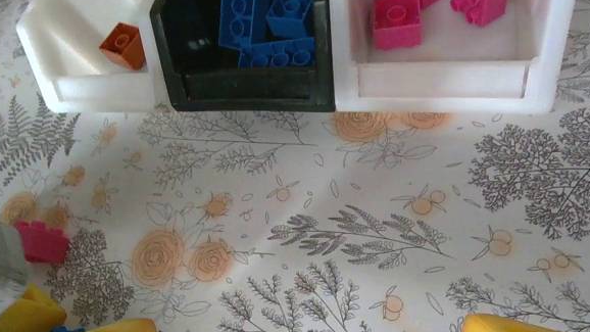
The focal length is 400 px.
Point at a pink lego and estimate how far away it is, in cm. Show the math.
Location: (396, 20)
Edge pixels: (374, 22), (420, 19)
Size in the image = sqrt((420 - 374)**2 + (22 - 19)**2) = 46 px
Actual size ~ 3.1 cm
Depth = focal length * actual size / size in the image = 400 * 3.1 / 46 = 27.0 cm
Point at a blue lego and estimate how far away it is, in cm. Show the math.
Location: (244, 1)
Edge pixels: (221, 14), (265, 17)
Size in the image = sqrt((265 - 221)**2 + (17 - 14)**2) = 44 px
Actual size ~ 3.5 cm
Depth = focal length * actual size / size in the image = 400 * 3.5 / 44 = 31.8 cm
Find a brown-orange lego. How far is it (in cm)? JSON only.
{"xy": [121, 46], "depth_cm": 34.0}
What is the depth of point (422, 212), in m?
0.24
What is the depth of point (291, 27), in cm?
30.1
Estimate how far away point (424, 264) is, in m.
0.23
